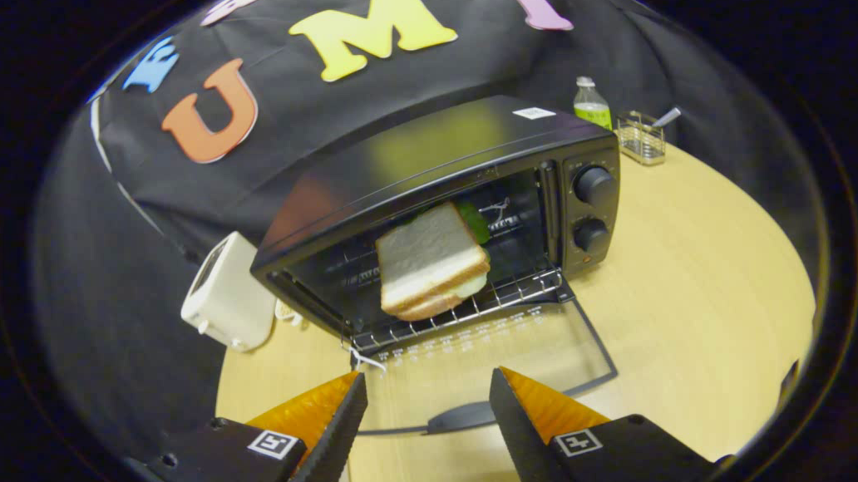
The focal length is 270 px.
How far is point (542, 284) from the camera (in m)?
0.258
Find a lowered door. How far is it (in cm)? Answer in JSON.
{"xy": [506, 354], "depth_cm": 27.0}
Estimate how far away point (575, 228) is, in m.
0.215
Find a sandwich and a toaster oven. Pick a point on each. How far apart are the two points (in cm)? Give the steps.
Sandwich: at (431, 263), depth ≈ 24.4 cm
Toaster oven: at (440, 209), depth ≈ 29.3 cm
Gap in the image plane ≈ 7.2 cm
Depth gap = 29.3 - 24.4 = 4.9 cm
Straight-line distance = sqrt(gap in the image plane^2 + depth gap^2) = sqrt(7.2^2 + 4.9^2) = 8.7 cm
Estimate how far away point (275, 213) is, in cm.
64.5
